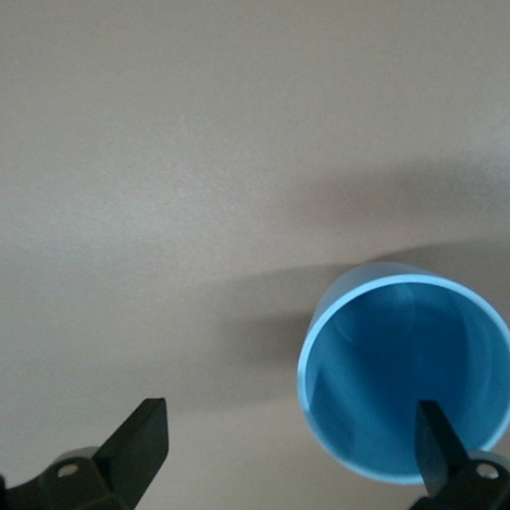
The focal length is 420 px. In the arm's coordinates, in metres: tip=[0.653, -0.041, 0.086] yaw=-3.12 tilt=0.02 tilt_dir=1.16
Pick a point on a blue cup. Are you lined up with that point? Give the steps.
Blue cup: pixel (399, 336)
Going straight down, the gripper lands at: (301, 356)
Error right in the image: about 0.056 m
Error up in the image: about 0.012 m
Image right, in the arm's axes = (cos(yaw), sin(yaw)) = (cos(-3.12), sin(-3.12)) = (-1.000, -0.022)
Image up, in the arm's axes = (-sin(yaw), cos(yaw)) = (0.022, -1.000)
Move = error right * image right + error up * image up = 0.056 * (-1.000, -0.022) + 0.012 * (0.022, -1.000) = (-0.056, -0.013) m
New position = tip + move = (0.653, -0.041) + (-0.056, -0.013) = (0.597, -0.054) m
Length of the move = sqrt((-0.056)^2 + (-0.013)^2) = 0.057 m
Lined up (within 0.02 m)? 0.057 >= 0.02, so no
